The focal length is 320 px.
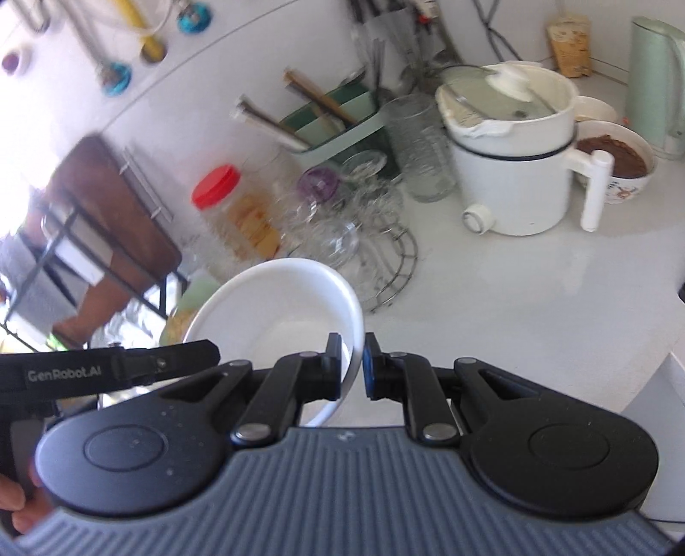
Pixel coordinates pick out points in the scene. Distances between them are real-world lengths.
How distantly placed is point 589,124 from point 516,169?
0.236 meters

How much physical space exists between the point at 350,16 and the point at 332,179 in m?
0.315

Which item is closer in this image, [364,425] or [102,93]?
[364,425]

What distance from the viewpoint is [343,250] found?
11.96 inches

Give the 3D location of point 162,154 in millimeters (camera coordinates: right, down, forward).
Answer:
(-311, -185, 443)

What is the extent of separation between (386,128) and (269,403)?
420 mm

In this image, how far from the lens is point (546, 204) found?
32.3 cm

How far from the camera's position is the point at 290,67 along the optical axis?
1.449 ft

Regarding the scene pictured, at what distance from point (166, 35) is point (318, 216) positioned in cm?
38.4

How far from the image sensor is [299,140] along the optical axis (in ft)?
1.443

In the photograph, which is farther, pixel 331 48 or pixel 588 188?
pixel 331 48

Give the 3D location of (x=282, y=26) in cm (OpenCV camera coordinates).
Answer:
(-10.3, -38.0, 39.3)

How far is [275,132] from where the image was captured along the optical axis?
0.416 metres

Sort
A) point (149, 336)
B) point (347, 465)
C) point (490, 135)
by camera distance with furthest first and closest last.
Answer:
point (149, 336) > point (490, 135) > point (347, 465)

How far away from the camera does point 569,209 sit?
1.192 ft

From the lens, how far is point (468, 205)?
0.399 metres

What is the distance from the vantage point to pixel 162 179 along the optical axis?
1.526 ft

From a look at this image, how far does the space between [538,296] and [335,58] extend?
475 mm

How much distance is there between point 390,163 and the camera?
0.496m

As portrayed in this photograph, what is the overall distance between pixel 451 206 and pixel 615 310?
281mm

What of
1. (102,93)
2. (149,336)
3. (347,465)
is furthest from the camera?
(149,336)

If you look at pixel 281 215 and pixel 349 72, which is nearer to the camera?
pixel 281 215

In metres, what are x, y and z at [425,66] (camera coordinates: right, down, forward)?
(0.130, -0.332, 0.444)
